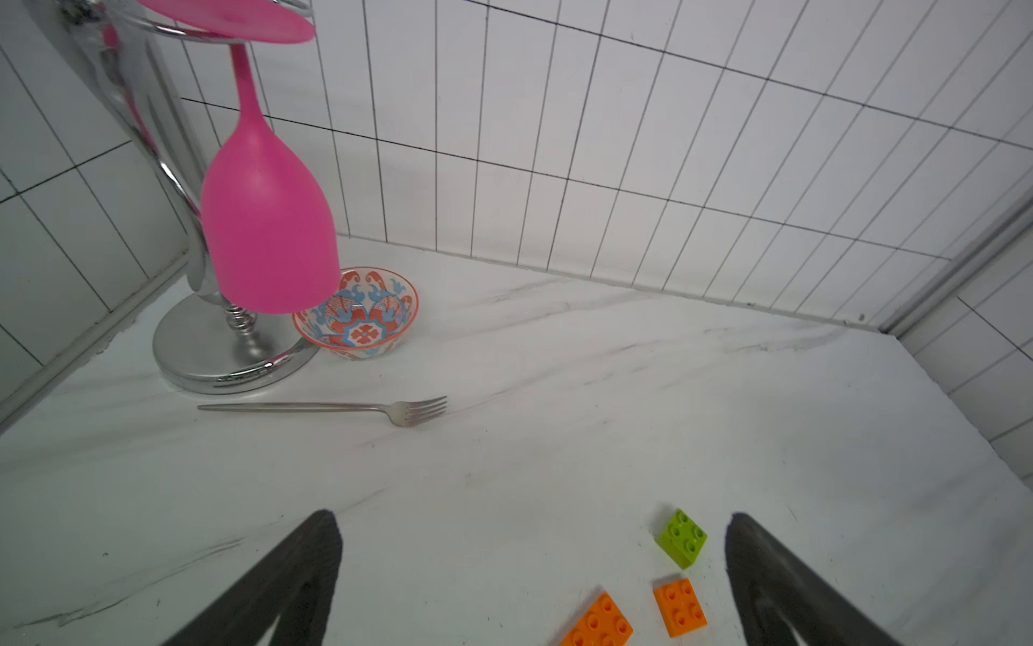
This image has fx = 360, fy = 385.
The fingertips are 9.3 in off the work surface.
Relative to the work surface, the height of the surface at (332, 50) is 8.2 in.
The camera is 13.3 in above the work surface.
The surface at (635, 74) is 10.1 in above the work surface.
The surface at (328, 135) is 4.5 in above the work surface.
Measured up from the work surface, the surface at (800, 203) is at 6.3 in.
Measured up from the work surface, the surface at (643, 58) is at 10.7 in.
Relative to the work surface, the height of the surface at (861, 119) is 10.6 in.
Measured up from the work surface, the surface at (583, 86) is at 9.1 in.
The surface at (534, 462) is 0.0 in above the work surface.
